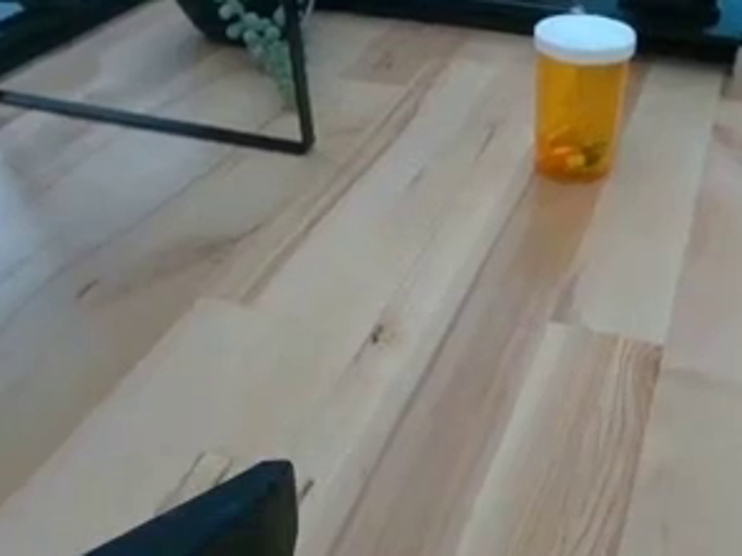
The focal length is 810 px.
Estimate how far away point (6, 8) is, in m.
0.497
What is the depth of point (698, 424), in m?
0.270
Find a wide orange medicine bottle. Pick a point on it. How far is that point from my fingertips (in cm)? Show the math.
Where the fingertips would meet: pixel (557, 494), depth ≈ 11.0 cm
Wide orange medicine bottle: pixel (582, 41), depth ≈ 35.7 cm
Forward = object depth - fingertip depth = 35.7 - 11.0 = 24.7 cm
Right of the fingertips ≈ 3.4 cm
Down from the fingertips ≈ -15.7 cm
Total distance = √(forward² + right² + down²) = √(24.7² + 3.4² + (-15.7)²) = 29.5 cm
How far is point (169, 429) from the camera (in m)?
0.261
